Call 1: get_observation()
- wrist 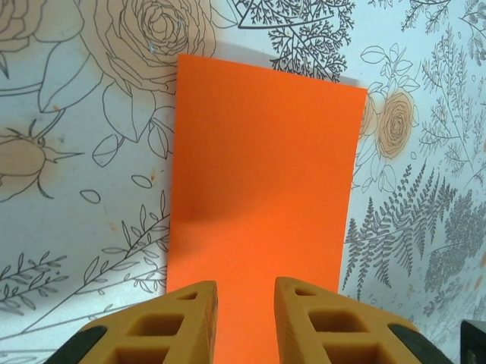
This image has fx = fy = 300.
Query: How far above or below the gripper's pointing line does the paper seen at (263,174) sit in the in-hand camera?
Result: 2.2 centimeters up
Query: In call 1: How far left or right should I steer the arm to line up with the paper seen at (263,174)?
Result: 0.7 centimeters to the right
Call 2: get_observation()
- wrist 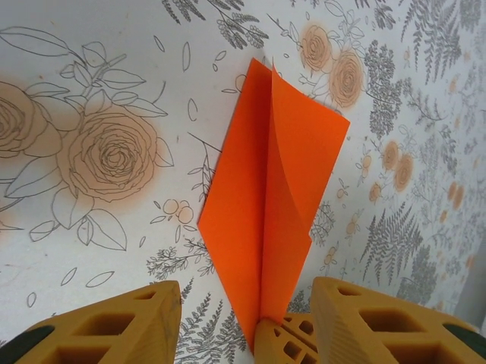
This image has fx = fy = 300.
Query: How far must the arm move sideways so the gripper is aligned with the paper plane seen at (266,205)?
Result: 1.4 centimeters to the right
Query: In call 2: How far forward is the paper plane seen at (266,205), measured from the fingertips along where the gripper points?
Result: 9.5 centimeters
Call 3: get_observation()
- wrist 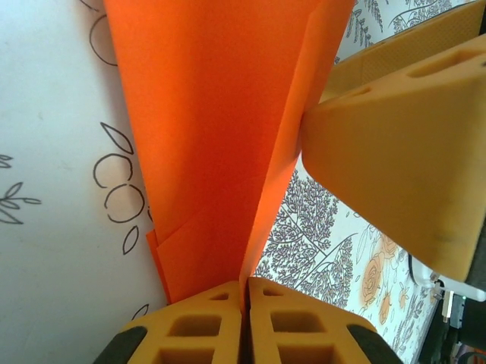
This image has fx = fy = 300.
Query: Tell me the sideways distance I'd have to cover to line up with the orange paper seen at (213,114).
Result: 0.9 centimeters to the left
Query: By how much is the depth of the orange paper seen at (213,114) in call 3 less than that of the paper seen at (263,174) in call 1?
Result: 4.4 centimeters
